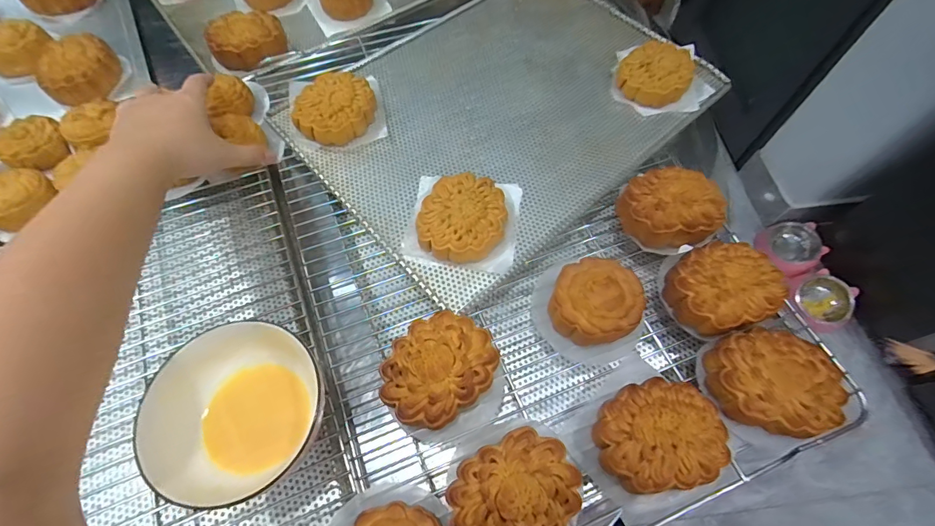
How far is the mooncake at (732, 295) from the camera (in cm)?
36.0
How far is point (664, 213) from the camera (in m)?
0.377
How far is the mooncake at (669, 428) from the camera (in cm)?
30.5
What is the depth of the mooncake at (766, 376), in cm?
32.1
